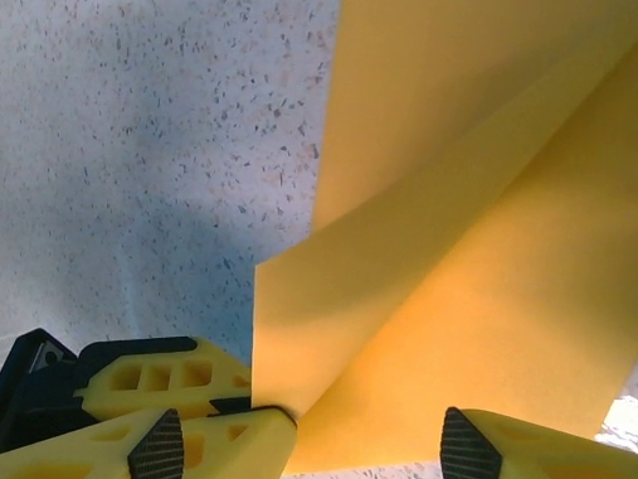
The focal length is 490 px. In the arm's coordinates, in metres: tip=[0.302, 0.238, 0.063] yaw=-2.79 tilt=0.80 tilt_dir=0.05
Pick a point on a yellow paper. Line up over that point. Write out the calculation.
Yellow paper: at (444, 291)
Going straight down, the gripper lands at: (455, 343)
Gap right in the picture ≈ -0.003 m
Gap up in the picture ≈ 0.014 m
Picture right, in the arm's axes = (cos(yaw), sin(yaw)) = (cos(-2.79), sin(-2.79)) = (-0.939, -0.344)
Picture up, in the arm's axes = (-sin(yaw), cos(yaw)) = (0.344, -0.939)
Move = gap right × picture right + gap up × picture up = -0.003 × (-0.939, -0.344) + 0.014 × (0.344, -0.939) = (0.008, -0.012) m
Goal = tip + move = (0.302, 0.238) + (0.008, -0.012) = (0.310, 0.226) m
Distance to move = √(0.008² + (-0.012)²) = 0.014 m
Lined up before the move (within 0.02 m)? 0.014 < 0.02, so yes
